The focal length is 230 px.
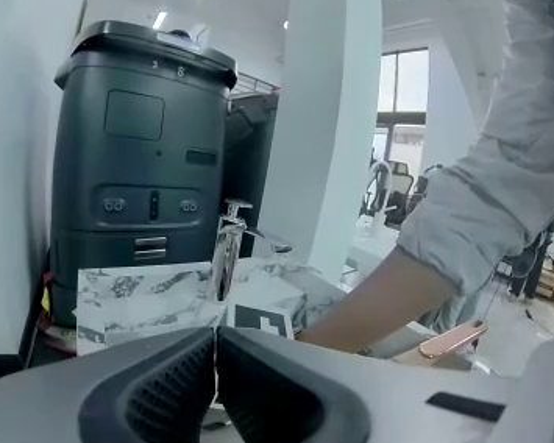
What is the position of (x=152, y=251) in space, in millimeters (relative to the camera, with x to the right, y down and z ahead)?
(-379, 98, 653)

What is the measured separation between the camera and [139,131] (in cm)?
54.1

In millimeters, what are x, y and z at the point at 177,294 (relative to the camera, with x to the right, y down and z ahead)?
(-167, 128, 371)

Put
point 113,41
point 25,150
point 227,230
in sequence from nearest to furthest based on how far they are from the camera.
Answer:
1. point 227,230
2. point 113,41
3. point 25,150

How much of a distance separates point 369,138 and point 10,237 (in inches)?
44.52

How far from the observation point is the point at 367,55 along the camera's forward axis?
2.091 ft

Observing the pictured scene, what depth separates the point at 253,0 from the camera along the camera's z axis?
142.82 inches

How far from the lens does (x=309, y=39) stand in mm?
647

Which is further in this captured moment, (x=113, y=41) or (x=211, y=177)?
(x=211, y=177)

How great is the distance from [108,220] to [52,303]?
1.210 feet

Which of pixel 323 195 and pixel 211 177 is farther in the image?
pixel 211 177

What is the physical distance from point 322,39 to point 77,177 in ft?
2.650

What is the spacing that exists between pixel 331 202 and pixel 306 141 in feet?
0.627

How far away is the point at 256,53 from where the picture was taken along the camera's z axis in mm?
4152

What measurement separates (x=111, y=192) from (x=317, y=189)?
57.1 centimetres

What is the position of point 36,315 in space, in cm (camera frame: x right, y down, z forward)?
(-83.2, 36.4, 53.7)

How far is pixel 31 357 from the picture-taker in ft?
1.367

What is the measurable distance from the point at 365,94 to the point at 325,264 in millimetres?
528

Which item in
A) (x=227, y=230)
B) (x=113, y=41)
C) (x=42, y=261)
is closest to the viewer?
(x=227, y=230)

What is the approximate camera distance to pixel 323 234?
69.2 centimetres

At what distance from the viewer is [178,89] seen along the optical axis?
0.591 m

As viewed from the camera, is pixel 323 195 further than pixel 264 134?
No

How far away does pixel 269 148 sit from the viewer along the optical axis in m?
1.016
